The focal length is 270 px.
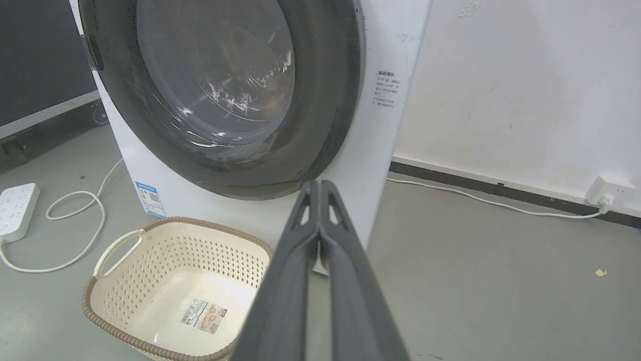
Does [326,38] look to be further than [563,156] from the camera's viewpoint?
No

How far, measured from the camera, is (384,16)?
31.3cm

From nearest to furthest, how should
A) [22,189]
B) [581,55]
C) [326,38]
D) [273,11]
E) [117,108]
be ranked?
[326,38], [273,11], [117,108], [581,55], [22,189]

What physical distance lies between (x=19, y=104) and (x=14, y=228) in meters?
0.477

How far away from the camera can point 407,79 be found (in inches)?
13.52

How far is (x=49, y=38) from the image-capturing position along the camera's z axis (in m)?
0.869

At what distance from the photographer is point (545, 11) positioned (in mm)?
653

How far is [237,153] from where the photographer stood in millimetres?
479

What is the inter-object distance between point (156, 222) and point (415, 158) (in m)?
0.819

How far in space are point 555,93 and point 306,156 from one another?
0.780 metres

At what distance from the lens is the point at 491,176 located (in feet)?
3.017

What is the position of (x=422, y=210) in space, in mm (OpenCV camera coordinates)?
(327, 95, 882)

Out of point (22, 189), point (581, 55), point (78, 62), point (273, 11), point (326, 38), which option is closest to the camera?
point (326, 38)

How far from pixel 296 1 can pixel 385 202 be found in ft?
2.297

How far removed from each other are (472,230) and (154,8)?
0.936 metres

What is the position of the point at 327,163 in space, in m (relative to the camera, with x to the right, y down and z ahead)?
(0.009, -0.025, 0.396)

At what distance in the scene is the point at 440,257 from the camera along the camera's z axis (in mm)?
735

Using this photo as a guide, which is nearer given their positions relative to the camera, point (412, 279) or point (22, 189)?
point (412, 279)

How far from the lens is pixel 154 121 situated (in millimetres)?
498

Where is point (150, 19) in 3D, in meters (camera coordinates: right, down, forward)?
(-0.288, -0.272, 0.434)

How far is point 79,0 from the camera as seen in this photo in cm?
39.8

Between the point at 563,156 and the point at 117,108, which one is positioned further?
the point at 563,156

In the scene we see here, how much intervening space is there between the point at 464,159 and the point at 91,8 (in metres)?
1.019
